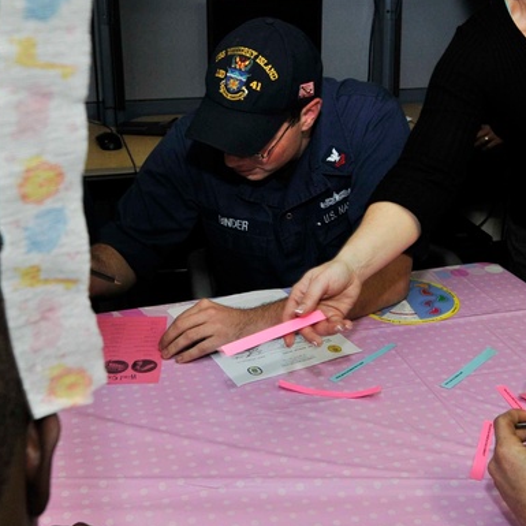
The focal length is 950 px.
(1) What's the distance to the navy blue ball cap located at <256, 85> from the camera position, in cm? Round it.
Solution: Looks like 137 centimeters.
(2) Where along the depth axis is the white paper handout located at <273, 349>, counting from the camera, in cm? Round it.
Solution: 125 centimeters, roughly.
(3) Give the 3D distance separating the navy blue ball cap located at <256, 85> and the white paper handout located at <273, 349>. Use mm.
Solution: Best guess: 381 millimeters.
